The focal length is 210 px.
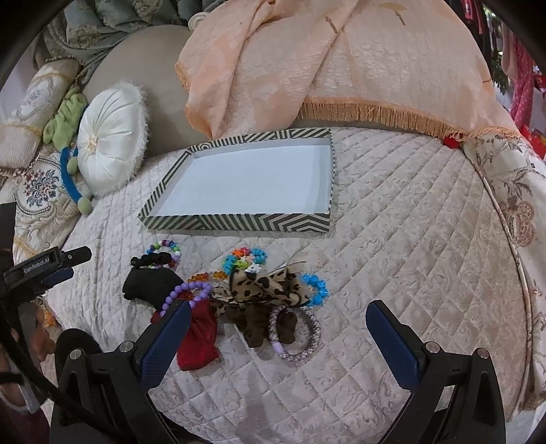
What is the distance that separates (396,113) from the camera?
35.1 centimetres

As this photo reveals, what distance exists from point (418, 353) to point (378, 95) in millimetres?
483

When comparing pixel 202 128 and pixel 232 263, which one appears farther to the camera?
pixel 202 128

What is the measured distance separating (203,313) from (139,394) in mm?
156

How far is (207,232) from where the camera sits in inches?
12.25

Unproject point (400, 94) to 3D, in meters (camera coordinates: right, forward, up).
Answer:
(0.277, 0.315, 0.325)

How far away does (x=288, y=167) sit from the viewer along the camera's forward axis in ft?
1.180

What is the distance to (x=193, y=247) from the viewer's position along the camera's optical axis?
0.300 metres

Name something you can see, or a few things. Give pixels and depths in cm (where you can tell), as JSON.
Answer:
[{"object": "bright blue bead bracelet", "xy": [317, 289]}, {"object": "purple bead bracelet", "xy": [186, 293]}, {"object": "red velvet pouch", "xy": [200, 337], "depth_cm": 18.8}, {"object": "speckled woven hair ring", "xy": [307, 345]}, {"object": "brown scrunchie", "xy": [252, 324], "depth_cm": 16.7}, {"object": "leopard-print fabric bow", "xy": [266, 287], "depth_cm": 16.2}]

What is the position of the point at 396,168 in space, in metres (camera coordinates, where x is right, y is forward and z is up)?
(0.213, 0.309, 0.129)

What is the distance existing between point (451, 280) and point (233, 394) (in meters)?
0.274

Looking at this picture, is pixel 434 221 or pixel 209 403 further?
pixel 434 221

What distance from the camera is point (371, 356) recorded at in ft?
0.541

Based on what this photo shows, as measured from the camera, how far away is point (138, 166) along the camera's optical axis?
51.0 cm

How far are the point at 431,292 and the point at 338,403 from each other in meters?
0.153

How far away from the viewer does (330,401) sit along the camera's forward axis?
0.489 ft

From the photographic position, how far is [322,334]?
0.623 ft

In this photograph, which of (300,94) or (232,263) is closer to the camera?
(232,263)
